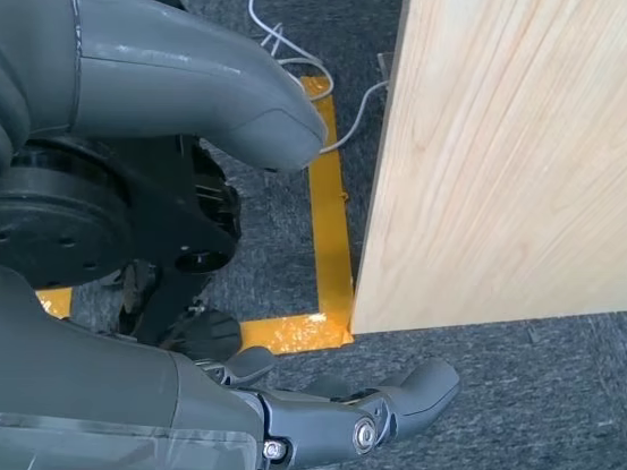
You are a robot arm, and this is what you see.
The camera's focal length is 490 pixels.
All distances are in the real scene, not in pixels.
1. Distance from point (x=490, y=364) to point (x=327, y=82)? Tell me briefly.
About 64.1 centimetres, straight-line.
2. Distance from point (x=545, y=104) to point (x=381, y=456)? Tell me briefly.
About 55.3 centimetres, straight-line.
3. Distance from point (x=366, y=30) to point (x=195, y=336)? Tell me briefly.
About 76.5 centimetres, straight-line.
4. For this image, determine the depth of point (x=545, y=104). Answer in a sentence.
It's roughly 34.4 centimetres from the lens.
